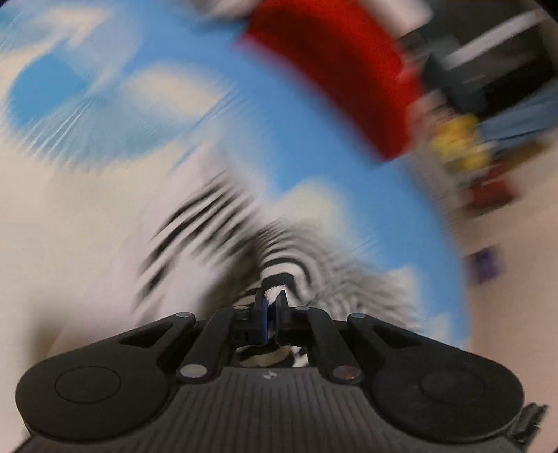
The depth of the black-and-white striped garment at x=209, y=223 is 0.288m.
In the depth comparison of the red folded cloth at x=334, y=73 and the spot at pixel x=378, y=406, the closer one is the spot at pixel x=378, y=406.
The z-distance from the camera to the spot at pixel x=375, y=36 is 0.461m.
Seen from the camera, the spot at pixel x=225, y=179 lies at a depth of 0.327m.
The z-distance from the camera to the spot at pixel x=388, y=215 is 0.604m.
In camera coordinates, the spot at pixel x=335, y=210 has a depth of 0.459m.
From where the picture was taken, the spot at pixel x=163, y=44 is about 0.353m away.
